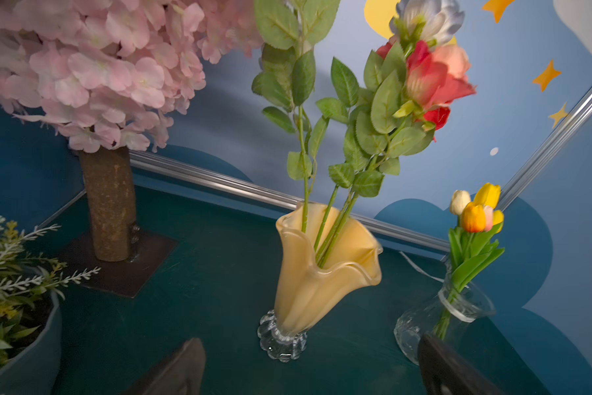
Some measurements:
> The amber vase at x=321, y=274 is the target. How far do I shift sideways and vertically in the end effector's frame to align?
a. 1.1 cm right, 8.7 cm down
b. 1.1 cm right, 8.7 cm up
a
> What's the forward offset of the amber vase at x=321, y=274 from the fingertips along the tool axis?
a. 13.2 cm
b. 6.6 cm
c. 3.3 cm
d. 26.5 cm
a
